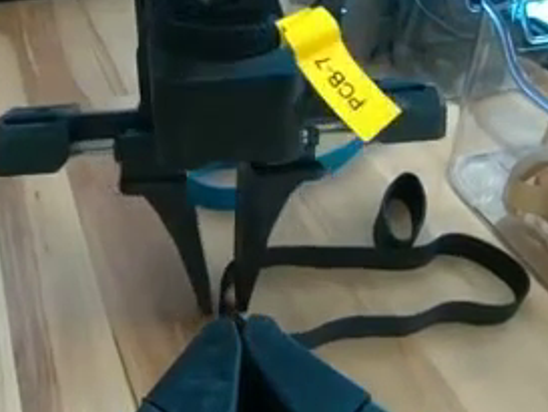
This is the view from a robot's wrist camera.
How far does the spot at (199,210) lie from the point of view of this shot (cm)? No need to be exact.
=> ~36 centimeters
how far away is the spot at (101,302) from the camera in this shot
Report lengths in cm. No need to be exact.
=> ~30 centimeters
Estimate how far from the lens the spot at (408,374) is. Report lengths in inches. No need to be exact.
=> ~11 inches
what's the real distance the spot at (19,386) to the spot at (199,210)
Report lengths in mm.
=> ~139 millimeters
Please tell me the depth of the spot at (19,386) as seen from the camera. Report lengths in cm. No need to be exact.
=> ~26 centimeters
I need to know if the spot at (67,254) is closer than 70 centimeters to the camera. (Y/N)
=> Y
